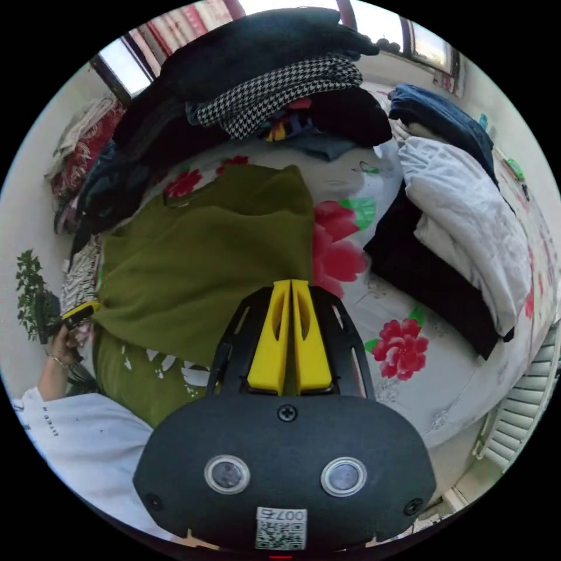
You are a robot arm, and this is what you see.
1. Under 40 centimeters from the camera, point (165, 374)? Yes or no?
Yes
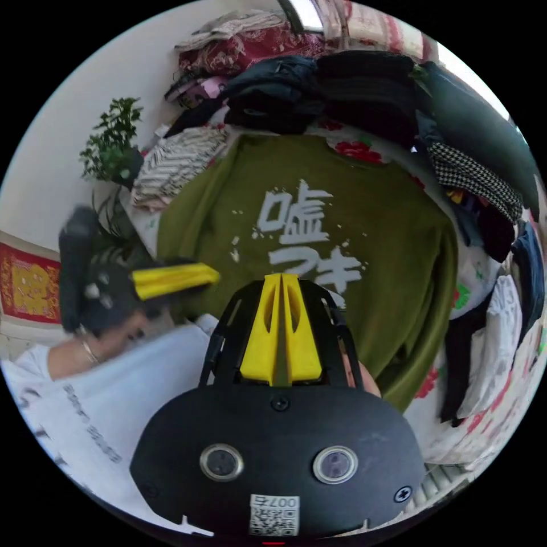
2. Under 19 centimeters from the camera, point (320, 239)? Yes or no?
No
